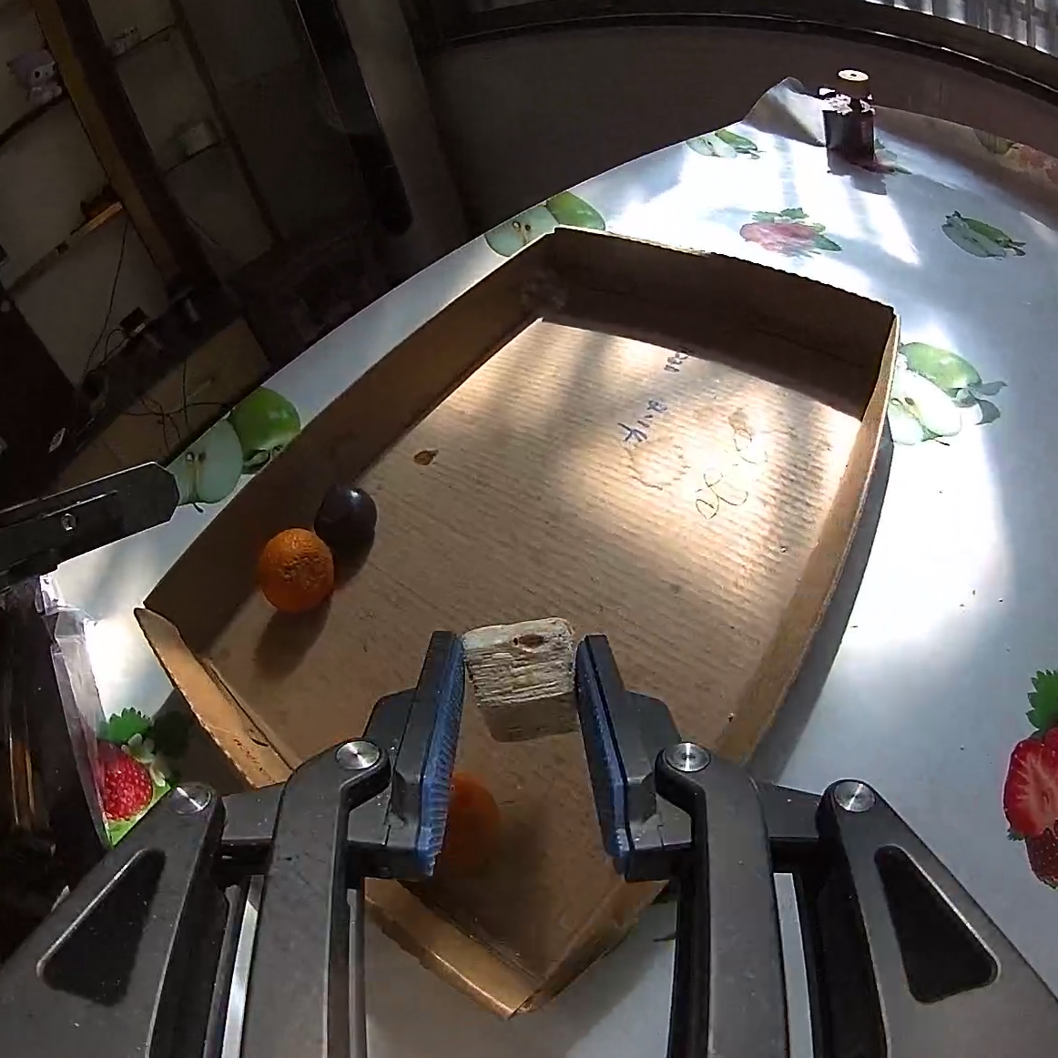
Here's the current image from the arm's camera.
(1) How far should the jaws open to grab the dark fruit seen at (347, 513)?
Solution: 2.5 cm
